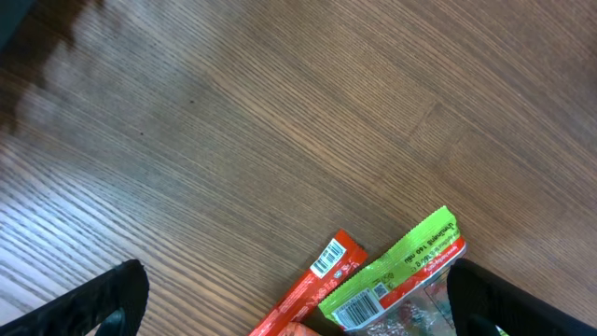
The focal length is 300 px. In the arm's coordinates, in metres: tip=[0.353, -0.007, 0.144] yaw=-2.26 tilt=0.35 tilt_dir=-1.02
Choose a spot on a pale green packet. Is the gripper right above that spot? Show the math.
Pale green packet: pixel (411, 266)
Where the gripper would land: (277, 185)
Gap right in the picture ~ 0.121 m
Gap up in the picture ~ -0.076 m
Picture right, in the arm's axes = (cos(yaw), sin(yaw)) = (cos(-2.26), sin(-2.26)) = (-0.636, -0.772)
Picture up, in the arm's axes = (-sin(yaw), cos(yaw)) = (0.772, -0.636)
Move = gap right * picture right + gap up * picture up = 0.121 * (-0.636, -0.772) + (-0.076) * (0.772, -0.636) = (-0.136, -0.045) m
Goal = tip + move = (0.353, -0.007) + (-0.136, -0.045) = (0.217, -0.052) m
Length of the move = sqrt((-0.136)**2 + (-0.045)**2) = 0.143 m
Lined up (within 0.02 m)? 0.143 >= 0.02, so no
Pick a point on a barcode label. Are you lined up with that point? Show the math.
Barcode label: pixel (332, 253)
Where the gripper would land: (277, 185)
Gap right in the picture ~ 0.046 m
Gap up in the picture ~ -0.057 m
Picture right, in the arm's axes = (cos(yaw), sin(yaw)) = (cos(-2.26), sin(-2.26)) = (-0.636, -0.772)
Picture up, in the arm's axes = (-sin(yaw), cos(yaw)) = (0.772, -0.636)
Move = gap right * picture right + gap up * picture up = 0.046 * (-0.636, -0.772) + (-0.057) * (0.772, -0.636) = (-0.073, 0.001) m
Goal = tip + move = (0.353, -0.007) + (-0.073, 0.001) = (0.280, -0.006) m
Length of the move = sqrt((-0.073)**2 + 0.001**2) = 0.073 m
Lined up (within 0.02 m)? 0.073 >= 0.02, so no
